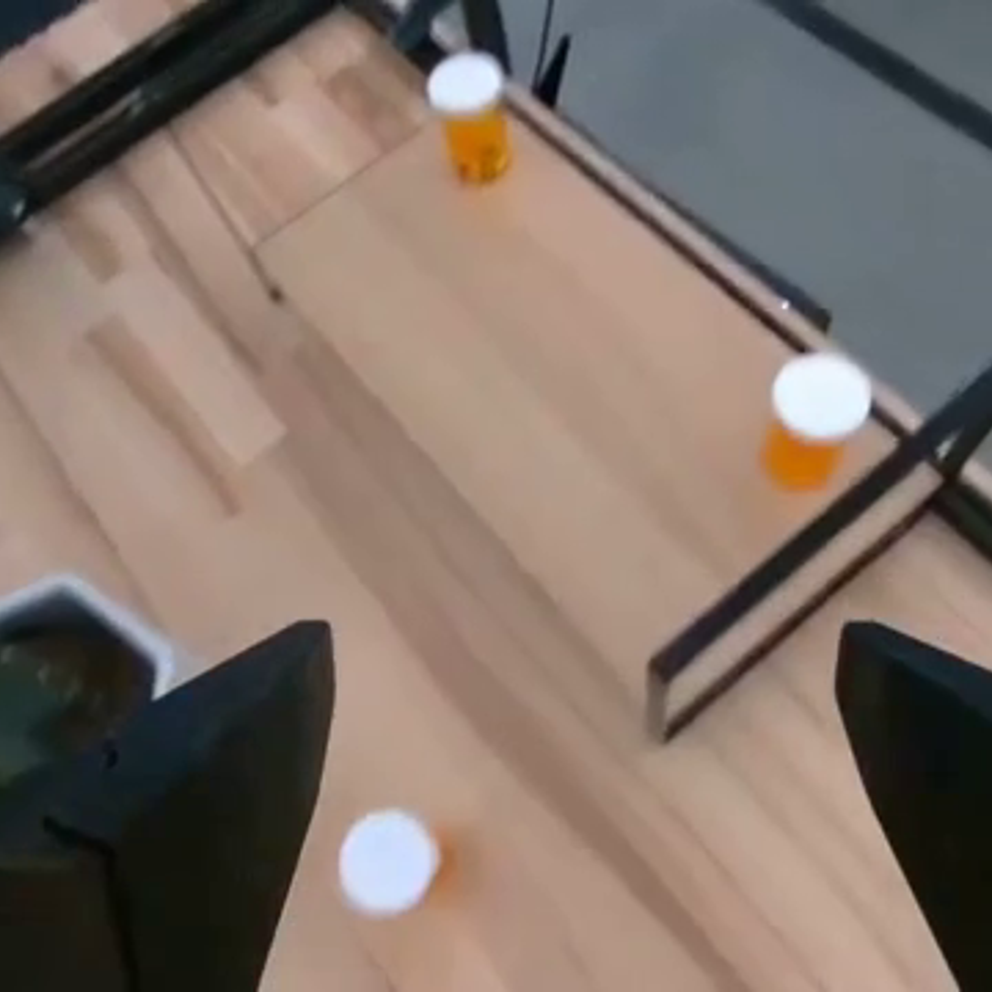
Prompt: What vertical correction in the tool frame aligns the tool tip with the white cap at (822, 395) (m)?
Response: Shift 0.045 m down.

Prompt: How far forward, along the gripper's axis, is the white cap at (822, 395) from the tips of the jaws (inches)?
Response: Roughly 12.4 in.

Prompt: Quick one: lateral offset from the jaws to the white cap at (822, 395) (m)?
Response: Something like 0.136 m to the right.

